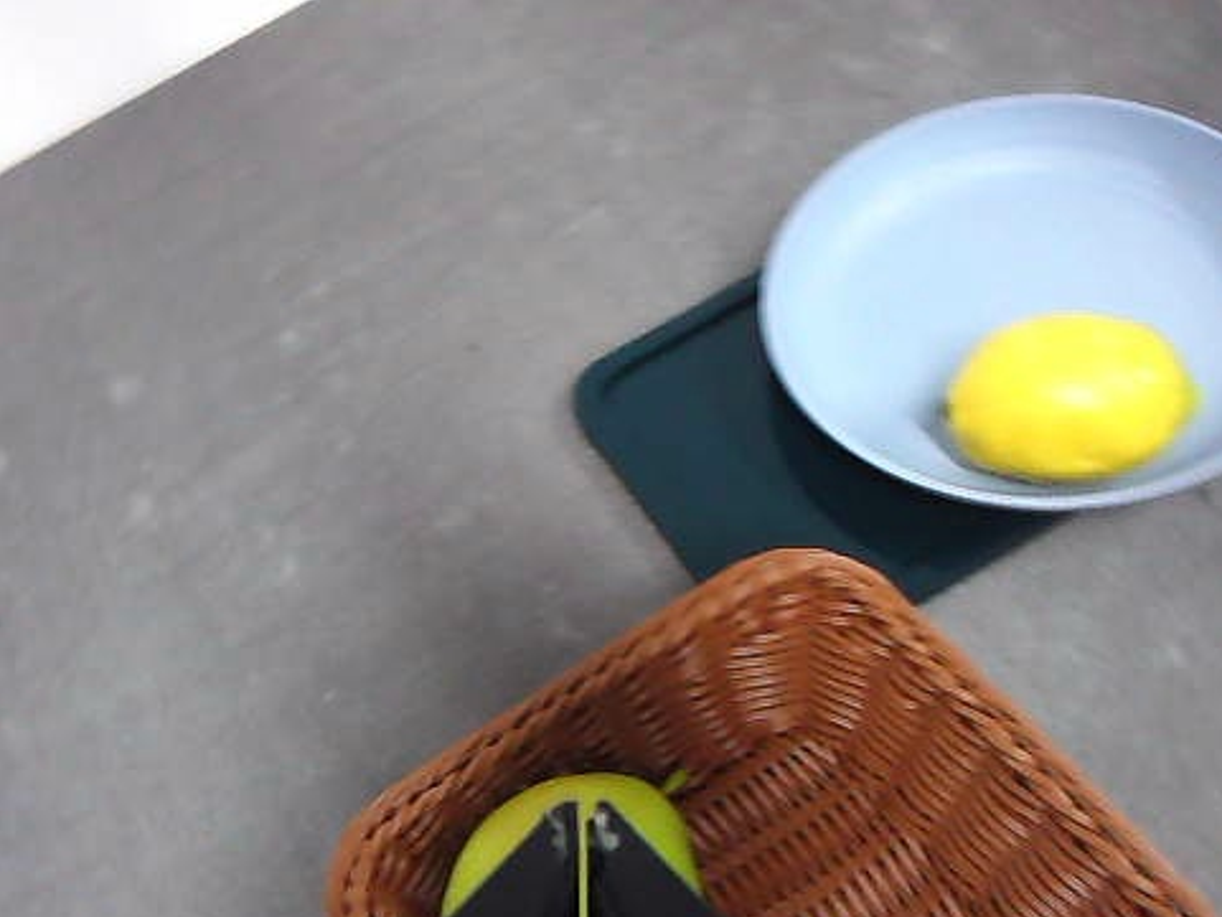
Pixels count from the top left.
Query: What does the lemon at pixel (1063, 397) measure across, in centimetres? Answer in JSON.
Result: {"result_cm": 5.7}
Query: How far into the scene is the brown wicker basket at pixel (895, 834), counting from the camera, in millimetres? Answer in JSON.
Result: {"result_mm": 371}
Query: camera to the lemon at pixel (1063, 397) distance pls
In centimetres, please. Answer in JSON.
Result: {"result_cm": 38.8}
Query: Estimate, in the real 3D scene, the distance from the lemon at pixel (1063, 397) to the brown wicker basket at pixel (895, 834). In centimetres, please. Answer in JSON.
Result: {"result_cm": 15.6}
